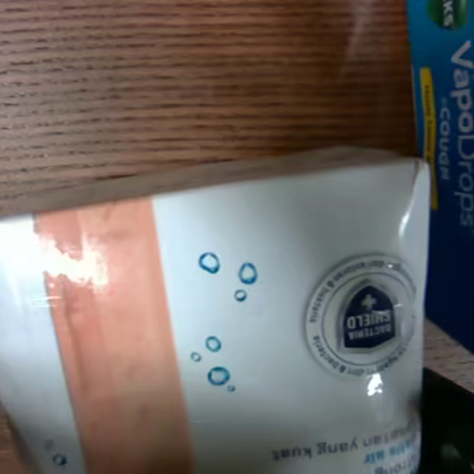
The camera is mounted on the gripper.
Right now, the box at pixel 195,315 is 3.3 cm from the gripper tips.
